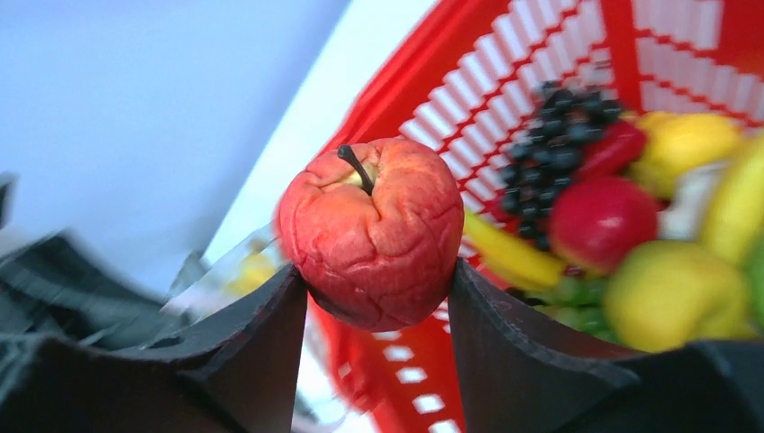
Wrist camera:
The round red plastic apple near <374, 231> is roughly 5.8 cm across.
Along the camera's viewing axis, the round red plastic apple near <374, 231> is 11.2 cm out.
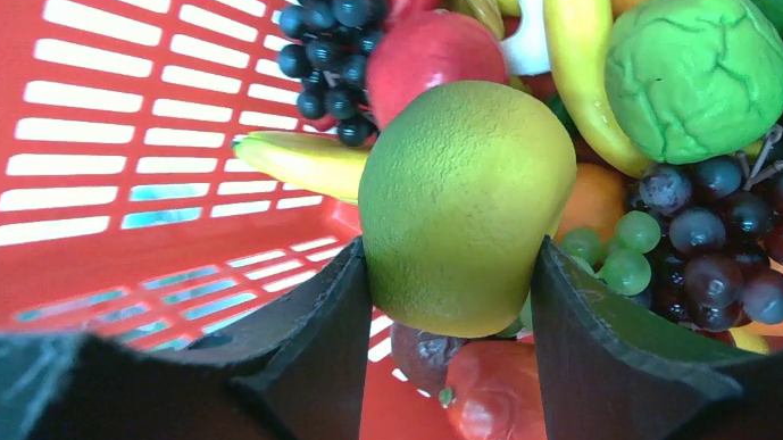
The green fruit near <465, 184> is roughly 4.9 cm across.
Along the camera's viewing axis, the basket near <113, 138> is 22.5 cm out.
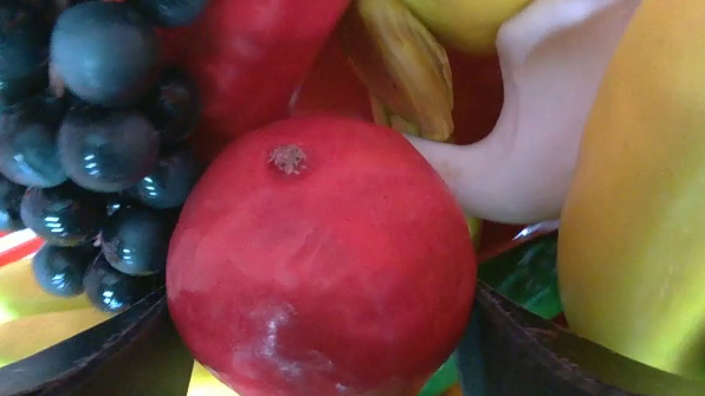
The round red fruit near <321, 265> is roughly 6.6 cm across.
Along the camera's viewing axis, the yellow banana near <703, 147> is 7.7 cm out.
